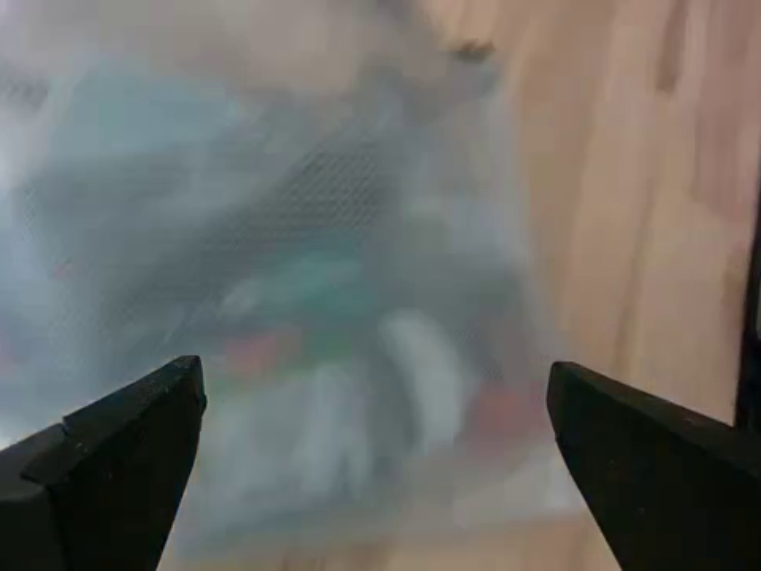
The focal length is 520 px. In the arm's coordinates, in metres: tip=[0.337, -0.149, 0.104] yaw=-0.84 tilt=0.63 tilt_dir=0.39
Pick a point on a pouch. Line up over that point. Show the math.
Pouch: pixel (233, 238)
Going straight down, the gripper lands at: (295, 398)
Offset right in the image ≈ -0.027 m
Offset up in the image ≈ 0.067 m
Image right, in the arm's axes = (cos(yaw), sin(yaw)) = (cos(-0.84), sin(-0.84)) = (0.667, -0.745)
Image up, in the arm's axes = (-sin(yaw), cos(yaw)) = (0.745, 0.667)
Move = offset right × image right + offset up × image up = -0.027 × (0.667, -0.745) + 0.067 × (0.745, 0.667) = (0.032, 0.065) m
Target = tip + move = (0.337, -0.149) + (0.032, 0.065) = (0.369, -0.084) m
Length of the move = √(0.032² + 0.065²) = 0.072 m
Lined up to begin with (within 0.02 m)? 0.072 ≥ 0.02, so no
